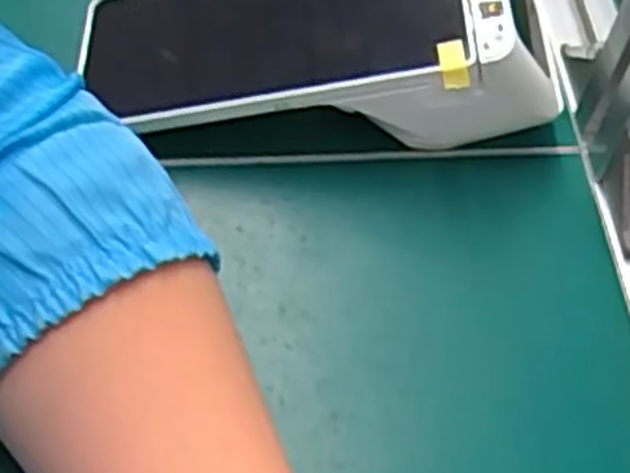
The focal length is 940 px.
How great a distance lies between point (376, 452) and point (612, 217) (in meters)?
0.145

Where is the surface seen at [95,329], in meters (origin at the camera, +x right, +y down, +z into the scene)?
(-0.067, 0.028, 0.290)

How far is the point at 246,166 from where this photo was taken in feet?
1.324

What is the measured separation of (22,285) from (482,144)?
0.208 meters

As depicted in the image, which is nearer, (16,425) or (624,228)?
(16,425)

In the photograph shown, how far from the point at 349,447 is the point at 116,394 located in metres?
0.095

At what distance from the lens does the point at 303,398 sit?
34.7cm

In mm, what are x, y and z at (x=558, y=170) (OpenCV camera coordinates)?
(108, -29, 409)

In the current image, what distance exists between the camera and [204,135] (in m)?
0.391

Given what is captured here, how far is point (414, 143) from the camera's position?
1.320 ft

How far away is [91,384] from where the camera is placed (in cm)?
28.3

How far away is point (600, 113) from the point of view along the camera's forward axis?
410mm

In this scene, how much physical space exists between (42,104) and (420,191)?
167 mm

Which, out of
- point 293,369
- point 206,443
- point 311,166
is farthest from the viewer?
point 311,166

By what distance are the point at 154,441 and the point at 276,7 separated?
205 millimetres

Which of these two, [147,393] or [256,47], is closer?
[147,393]

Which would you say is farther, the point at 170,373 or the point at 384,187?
the point at 384,187

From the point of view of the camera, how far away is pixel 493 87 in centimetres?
37.0

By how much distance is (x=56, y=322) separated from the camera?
285 millimetres

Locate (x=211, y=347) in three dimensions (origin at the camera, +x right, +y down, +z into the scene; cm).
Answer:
(-3.3, 3.5, 30.3)

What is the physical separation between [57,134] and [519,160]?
204 mm

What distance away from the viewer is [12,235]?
295 millimetres

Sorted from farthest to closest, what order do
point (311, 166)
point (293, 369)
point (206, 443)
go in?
point (311, 166) → point (293, 369) → point (206, 443)
